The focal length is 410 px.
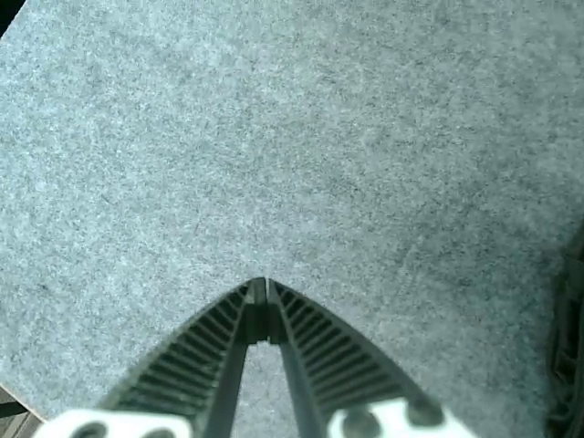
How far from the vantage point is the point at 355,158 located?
29.5 centimetres

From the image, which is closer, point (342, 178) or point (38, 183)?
point (342, 178)

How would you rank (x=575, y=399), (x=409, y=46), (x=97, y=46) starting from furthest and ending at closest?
(x=97, y=46) → (x=409, y=46) → (x=575, y=399)

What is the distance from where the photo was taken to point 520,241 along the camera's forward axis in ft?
0.90

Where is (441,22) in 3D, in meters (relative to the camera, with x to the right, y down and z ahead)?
(0.109, -0.143, 0.301)

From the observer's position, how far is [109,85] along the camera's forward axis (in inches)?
12.95

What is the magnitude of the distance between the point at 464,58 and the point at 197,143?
0.670ft

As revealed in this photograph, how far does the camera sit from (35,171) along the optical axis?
0.33 metres

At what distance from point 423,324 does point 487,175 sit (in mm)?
110

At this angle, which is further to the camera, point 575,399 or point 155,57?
point 155,57

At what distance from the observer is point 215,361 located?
97 mm

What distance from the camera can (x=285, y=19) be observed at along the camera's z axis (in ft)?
1.04

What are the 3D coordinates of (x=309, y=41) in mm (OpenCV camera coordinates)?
(14, -135, 312)

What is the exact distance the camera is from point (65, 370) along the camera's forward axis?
0.30 meters

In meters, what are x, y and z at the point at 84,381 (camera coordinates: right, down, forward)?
(-0.150, 0.118, 0.300)

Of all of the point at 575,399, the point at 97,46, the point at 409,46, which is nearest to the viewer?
the point at 575,399

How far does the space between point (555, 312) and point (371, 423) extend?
24.7 cm

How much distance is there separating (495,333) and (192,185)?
234mm

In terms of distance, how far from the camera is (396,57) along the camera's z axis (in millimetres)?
302

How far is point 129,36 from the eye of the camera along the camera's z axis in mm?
331

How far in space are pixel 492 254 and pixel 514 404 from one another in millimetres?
96

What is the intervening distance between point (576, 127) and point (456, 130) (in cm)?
7.8
